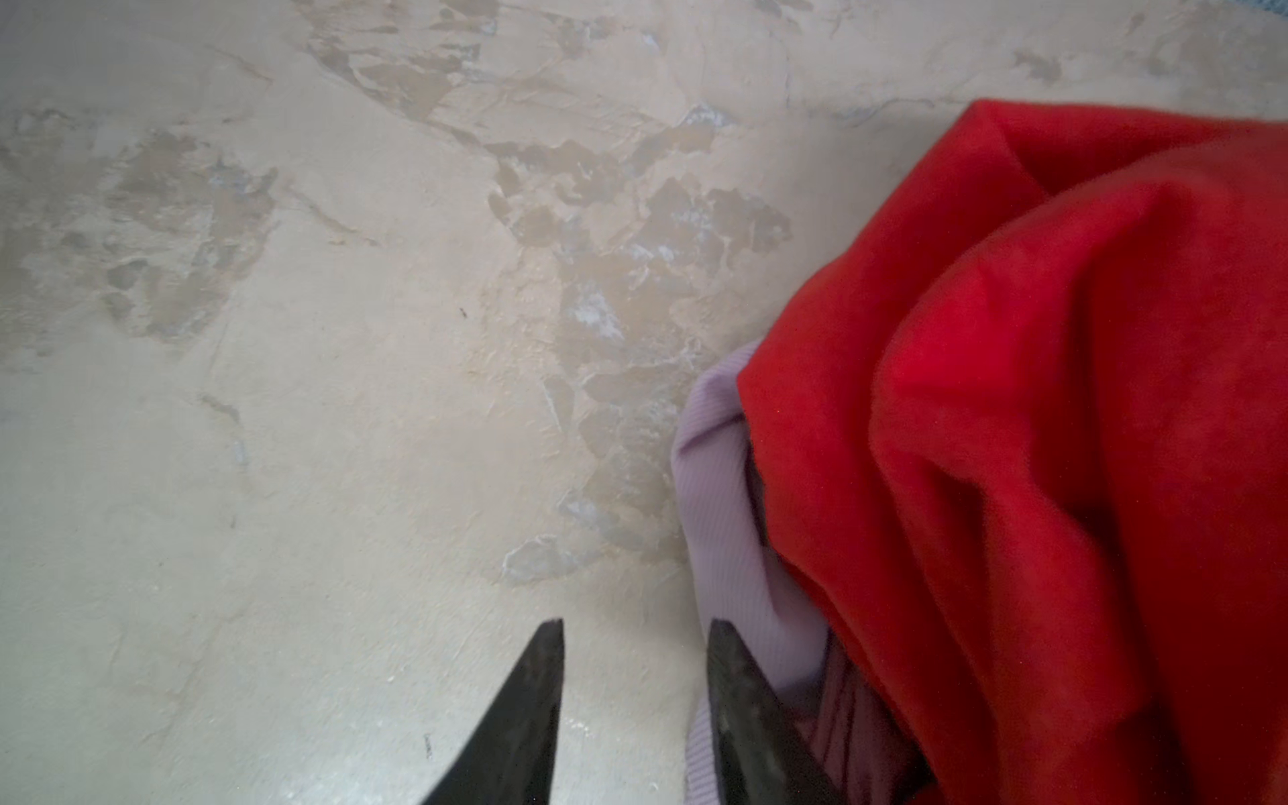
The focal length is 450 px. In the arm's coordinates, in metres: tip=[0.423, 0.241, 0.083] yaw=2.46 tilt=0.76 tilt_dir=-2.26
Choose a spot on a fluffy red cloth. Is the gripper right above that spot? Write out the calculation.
Fluffy red cloth: at (1013, 390)
Spot straight below the gripper: (630, 611)
Gap right in the picture ≈ 0.064 m
Gap up in the picture ≈ 0.044 m
Picture right, in the arm's axes = (cos(yaw), sin(yaw)) = (cos(2.46), sin(2.46)) = (-0.777, 0.630)
Picture up, in the arm's axes = (-sin(yaw), cos(yaw)) = (-0.630, -0.777)
Move = gap right × picture right + gap up × picture up = 0.064 × (-0.777, 0.630) + 0.044 × (-0.630, -0.777) = (-0.077, 0.006) m
New position = tip + move = (0.423, 0.241) + (-0.077, 0.006) = (0.346, 0.247) m
Distance to move = √((-0.077)² + 0.006²) = 0.077 m
Lined up (within 0.02 m)? 0.077 ≥ 0.02, so no
